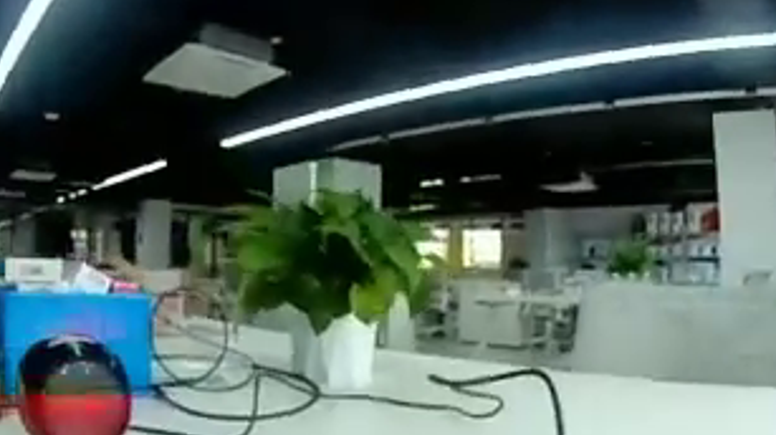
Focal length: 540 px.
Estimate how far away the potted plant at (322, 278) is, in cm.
82.6
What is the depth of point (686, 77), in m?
4.023
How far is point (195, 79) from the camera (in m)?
4.173
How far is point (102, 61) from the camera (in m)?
3.914
